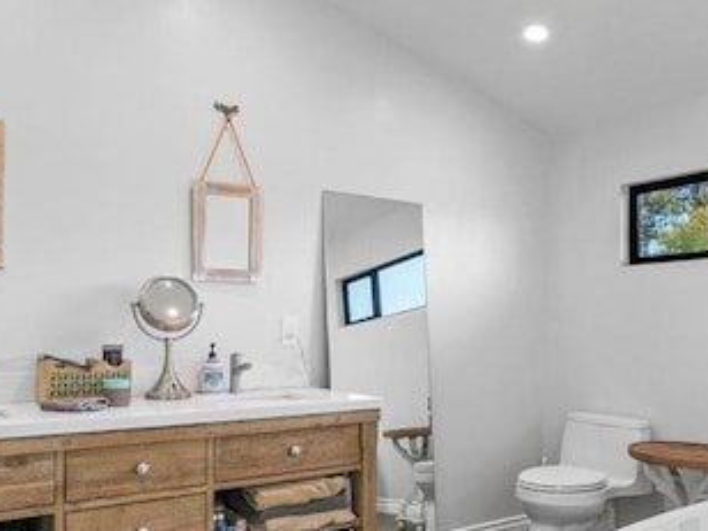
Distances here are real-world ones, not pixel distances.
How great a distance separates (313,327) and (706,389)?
1.83 meters

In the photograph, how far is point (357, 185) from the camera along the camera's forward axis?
10.8ft

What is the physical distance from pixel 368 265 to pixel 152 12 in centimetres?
138

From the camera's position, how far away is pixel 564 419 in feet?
12.6

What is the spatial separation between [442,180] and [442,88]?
46cm

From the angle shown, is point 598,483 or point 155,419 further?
point 598,483

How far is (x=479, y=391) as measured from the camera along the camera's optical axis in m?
3.64

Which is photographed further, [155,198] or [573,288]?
[573,288]

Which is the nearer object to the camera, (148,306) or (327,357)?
(148,306)

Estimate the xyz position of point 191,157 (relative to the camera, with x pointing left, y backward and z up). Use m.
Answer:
(0.64, -2.80, 0.42)

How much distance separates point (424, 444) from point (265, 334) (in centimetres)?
100

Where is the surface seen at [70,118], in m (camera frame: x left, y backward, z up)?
(1.02, -2.53, 0.52)

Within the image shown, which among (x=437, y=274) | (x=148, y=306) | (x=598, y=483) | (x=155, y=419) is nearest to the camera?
(x=155, y=419)

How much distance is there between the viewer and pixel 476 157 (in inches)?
147

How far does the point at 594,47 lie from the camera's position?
3.20 metres

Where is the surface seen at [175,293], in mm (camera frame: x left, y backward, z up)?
(666, -2585, -109)

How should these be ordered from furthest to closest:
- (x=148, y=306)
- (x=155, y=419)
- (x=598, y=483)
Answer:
(x=598, y=483)
(x=148, y=306)
(x=155, y=419)

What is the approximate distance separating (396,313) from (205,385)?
104cm

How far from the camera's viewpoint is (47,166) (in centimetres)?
247

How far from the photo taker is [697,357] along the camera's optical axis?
129 inches

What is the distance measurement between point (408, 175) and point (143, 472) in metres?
1.98

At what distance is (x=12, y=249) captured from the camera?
7.80ft

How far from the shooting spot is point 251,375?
114 inches
